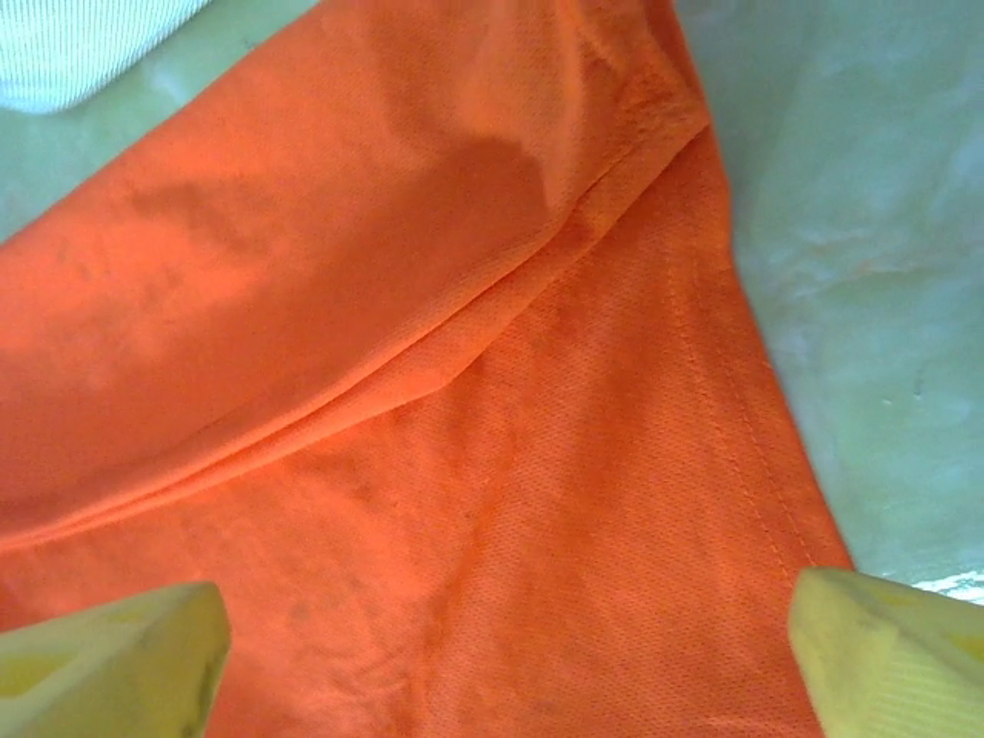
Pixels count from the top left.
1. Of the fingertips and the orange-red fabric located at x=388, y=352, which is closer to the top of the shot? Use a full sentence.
The orange-red fabric located at x=388, y=352 is closer to the top edge than the fingertips.
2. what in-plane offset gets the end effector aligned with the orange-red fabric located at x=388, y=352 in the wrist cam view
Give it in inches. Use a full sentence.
Before approaching the orange-red fabric, the arm must first move 1.4 in to the left and 0.0 in up.
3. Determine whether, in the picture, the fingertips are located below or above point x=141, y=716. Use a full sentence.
The fingertips appear above point x=141, y=716 in the picture.
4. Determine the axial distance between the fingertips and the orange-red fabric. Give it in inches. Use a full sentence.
The approach-axis offset between the TCP and the orange-red fabric is 3.9 in.
